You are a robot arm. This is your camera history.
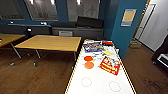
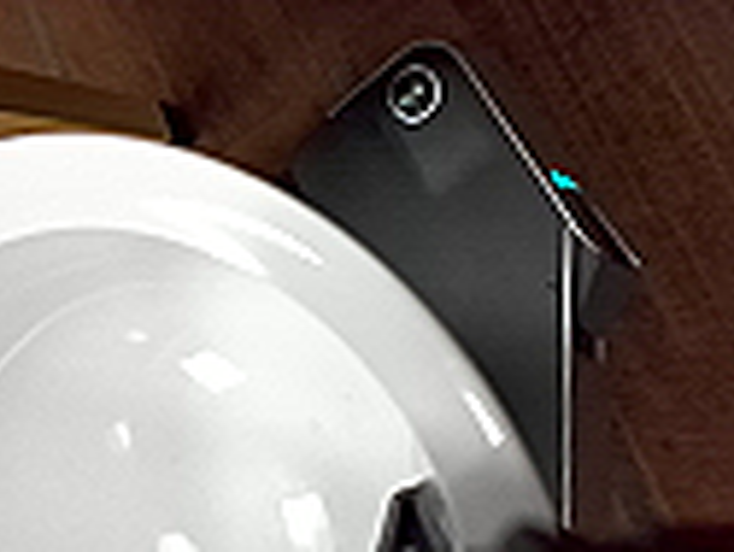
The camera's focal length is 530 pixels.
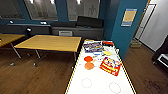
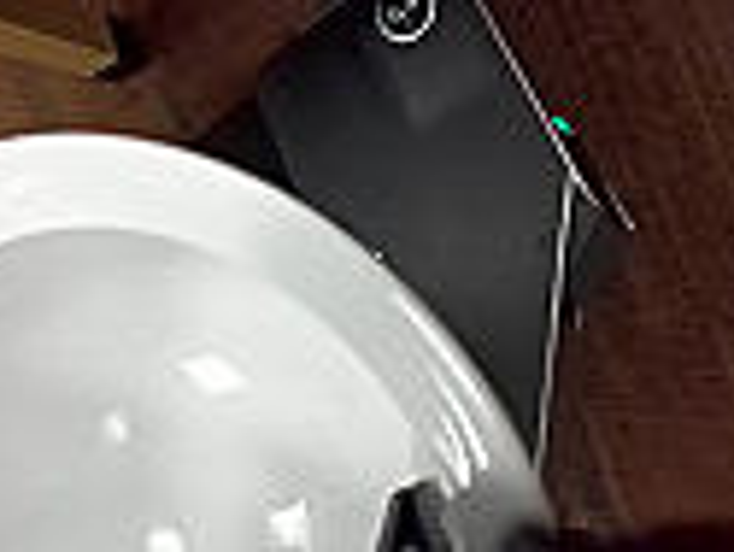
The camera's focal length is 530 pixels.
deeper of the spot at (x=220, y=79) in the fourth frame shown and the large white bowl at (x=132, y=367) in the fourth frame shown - The spot at (x=220, y=79) in the fourth frame shown.
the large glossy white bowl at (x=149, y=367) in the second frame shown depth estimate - 17.0 centimetres.
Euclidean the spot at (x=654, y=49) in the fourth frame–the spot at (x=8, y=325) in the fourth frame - 68.5 centimetres.
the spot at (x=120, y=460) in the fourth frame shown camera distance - 18.8 centimetres.
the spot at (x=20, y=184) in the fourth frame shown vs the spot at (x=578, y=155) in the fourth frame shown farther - The spot at (x=578, y=155) in the fourth frame shown.
